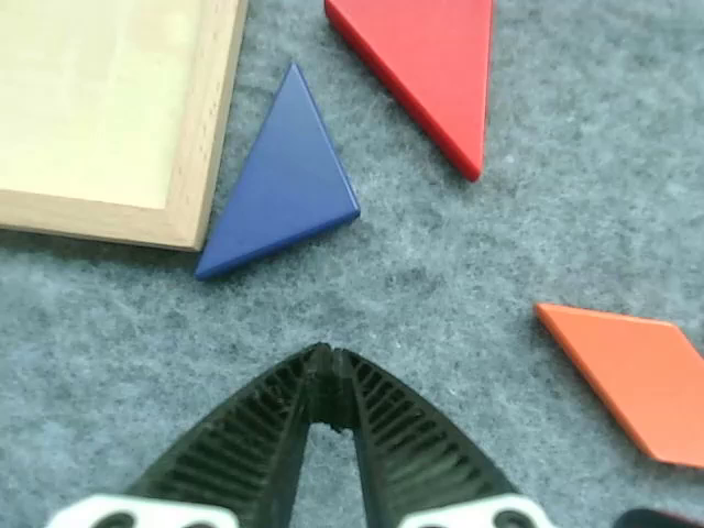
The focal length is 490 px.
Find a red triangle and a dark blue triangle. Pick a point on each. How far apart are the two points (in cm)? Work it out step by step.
Red triangle: pixel (426, 46), depth ~ 14.2 cm
Dark blue triangle: pixel (292, 195), depth ~ 13.4 cm
Difference across the image ~ 5.7 cm
Depth difference = 14.2 - 13.4 = 0.8 cm
Straight-line distance = sqrt(difference across the image**2 + depth difference**2) = sqrt(5.7**2 + 0.8**2) = 5.8 cm
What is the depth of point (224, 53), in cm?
13.9
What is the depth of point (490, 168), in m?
0.146
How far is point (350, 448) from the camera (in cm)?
13.4
